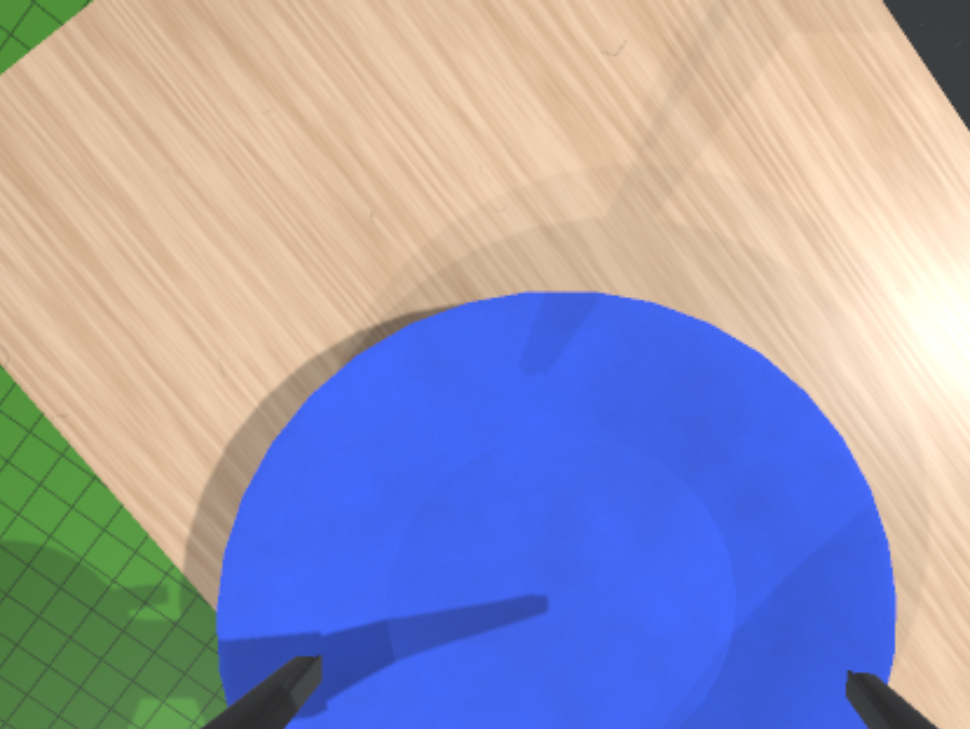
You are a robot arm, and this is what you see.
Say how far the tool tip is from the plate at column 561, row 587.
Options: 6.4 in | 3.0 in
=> 3.0 in
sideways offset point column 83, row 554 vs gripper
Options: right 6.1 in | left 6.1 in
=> left 6.1 in
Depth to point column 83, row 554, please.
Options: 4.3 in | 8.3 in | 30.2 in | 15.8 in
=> 8.3 in
